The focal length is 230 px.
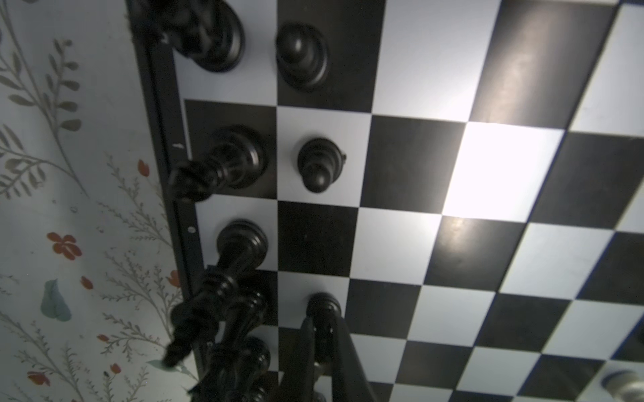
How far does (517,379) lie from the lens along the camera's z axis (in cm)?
11.6

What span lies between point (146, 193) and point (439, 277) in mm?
139

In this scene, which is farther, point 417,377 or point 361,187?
point 417,377

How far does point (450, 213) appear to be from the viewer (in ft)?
0.282

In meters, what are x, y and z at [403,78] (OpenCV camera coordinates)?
(0.026, -0.036, 0.071)

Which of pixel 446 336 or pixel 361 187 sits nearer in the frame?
pixel 361 187

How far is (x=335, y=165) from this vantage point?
7.3 centimetres

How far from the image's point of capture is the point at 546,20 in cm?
6.5

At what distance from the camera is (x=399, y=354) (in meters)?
0.114

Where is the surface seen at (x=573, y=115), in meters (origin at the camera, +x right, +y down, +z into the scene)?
(0.081, -0.026, 0.072)

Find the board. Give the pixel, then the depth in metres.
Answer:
[396,240], 0.091 metres

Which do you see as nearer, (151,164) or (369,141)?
(369,141)

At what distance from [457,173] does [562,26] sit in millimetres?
46

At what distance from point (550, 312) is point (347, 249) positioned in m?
0.095

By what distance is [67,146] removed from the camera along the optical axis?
101 millimetres

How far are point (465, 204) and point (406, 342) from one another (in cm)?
7.0

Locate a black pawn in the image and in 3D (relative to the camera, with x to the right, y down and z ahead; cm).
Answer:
(323,302), at (0.0, 4.1, 9.9)

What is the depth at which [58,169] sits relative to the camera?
0.345 feet

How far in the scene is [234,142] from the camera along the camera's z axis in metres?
0.073
